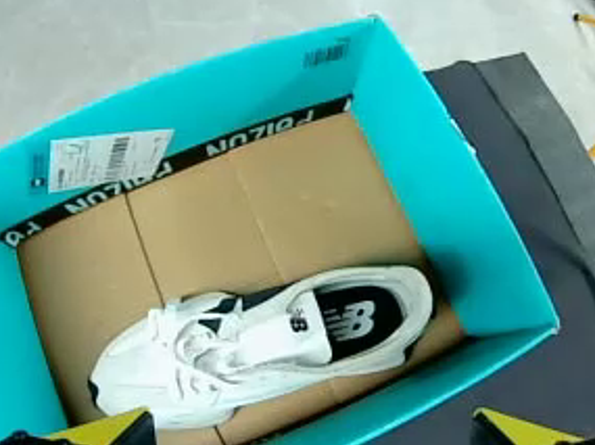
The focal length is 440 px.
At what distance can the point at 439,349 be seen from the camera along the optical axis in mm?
389

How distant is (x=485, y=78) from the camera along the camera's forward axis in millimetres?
516

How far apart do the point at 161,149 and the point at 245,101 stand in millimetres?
88

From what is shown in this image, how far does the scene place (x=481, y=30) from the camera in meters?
1.573

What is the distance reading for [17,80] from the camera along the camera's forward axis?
4.582 feet

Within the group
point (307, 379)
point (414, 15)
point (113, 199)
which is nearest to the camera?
point (307, 379)

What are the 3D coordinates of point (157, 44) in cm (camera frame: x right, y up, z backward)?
(-51.1, 65.3, -145.6)

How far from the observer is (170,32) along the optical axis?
1.477 metres

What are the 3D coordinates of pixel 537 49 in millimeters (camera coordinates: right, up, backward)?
(1005, 760, -1565)

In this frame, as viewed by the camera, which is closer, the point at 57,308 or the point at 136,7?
the point at 57,308

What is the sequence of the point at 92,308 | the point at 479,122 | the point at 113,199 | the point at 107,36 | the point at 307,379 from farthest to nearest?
the point at 107,36, the point at 479,122, the point at 113,199, the point at 92,308, the point at 307,379

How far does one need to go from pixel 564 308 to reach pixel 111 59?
61.79 inches

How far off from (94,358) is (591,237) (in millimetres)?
572

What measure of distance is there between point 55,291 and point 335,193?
301 millimetres

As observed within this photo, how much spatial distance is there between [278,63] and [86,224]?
249mm

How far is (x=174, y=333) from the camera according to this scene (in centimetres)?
31.0

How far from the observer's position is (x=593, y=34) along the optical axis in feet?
5.399

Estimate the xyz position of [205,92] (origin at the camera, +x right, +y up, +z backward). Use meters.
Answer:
(-0.074, 0.105, -0.340)

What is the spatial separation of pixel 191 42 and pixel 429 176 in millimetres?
1354

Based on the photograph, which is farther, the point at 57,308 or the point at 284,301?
the point at 57,308

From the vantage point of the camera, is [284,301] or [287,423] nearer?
[284,301]

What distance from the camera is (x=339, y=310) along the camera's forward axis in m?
0.352

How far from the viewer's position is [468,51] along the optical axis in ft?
5.004
